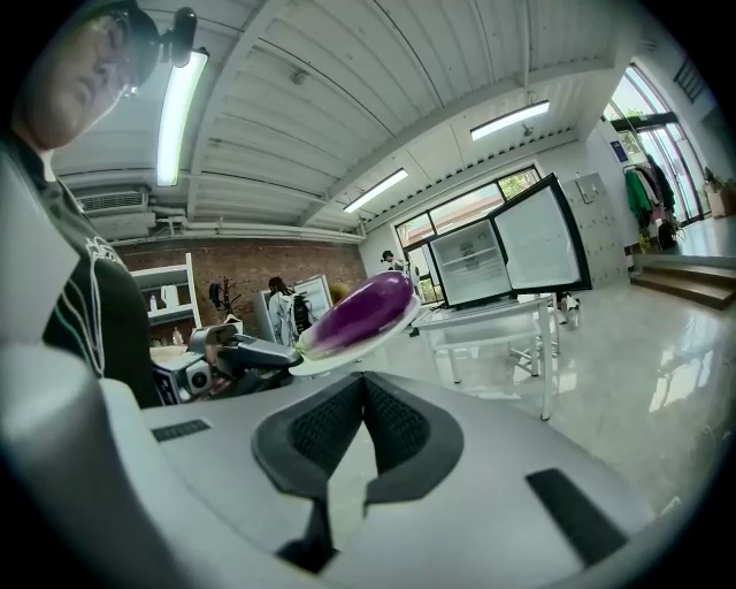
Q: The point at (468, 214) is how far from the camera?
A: 11.2 feet
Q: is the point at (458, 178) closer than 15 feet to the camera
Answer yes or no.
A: yes
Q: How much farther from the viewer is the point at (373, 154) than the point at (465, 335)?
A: 3.4 feet
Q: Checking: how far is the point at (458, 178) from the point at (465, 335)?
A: 11.7 feet
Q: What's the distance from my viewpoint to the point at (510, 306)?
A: 2.5 feet
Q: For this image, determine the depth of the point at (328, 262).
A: 12.7 feet
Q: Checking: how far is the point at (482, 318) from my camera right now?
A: 2.7 feet
